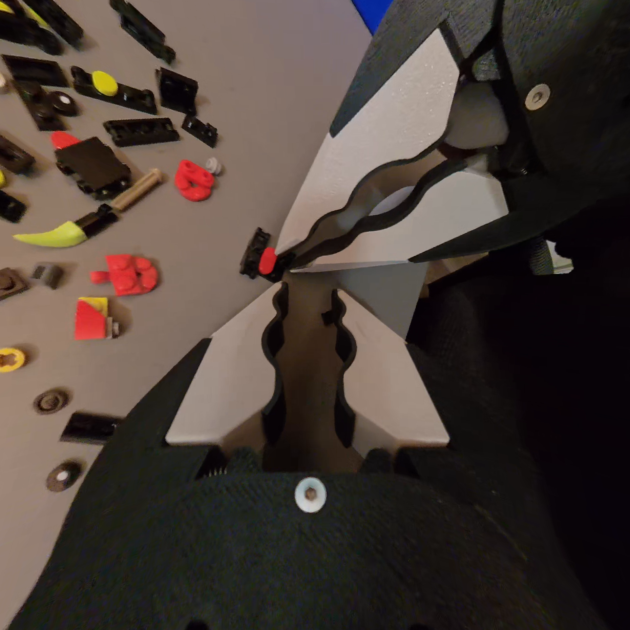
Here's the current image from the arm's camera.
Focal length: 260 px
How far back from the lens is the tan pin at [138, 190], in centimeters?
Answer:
11.2 cm
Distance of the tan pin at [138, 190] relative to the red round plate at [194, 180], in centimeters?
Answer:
2.5 cm
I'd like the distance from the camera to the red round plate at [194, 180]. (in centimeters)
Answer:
12.6 cm
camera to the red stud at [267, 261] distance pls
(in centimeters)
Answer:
14.3 cm
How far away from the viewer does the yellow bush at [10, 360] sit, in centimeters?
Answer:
8.6 cm
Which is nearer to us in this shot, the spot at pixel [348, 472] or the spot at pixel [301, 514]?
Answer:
the spot at pixel [301, 514]
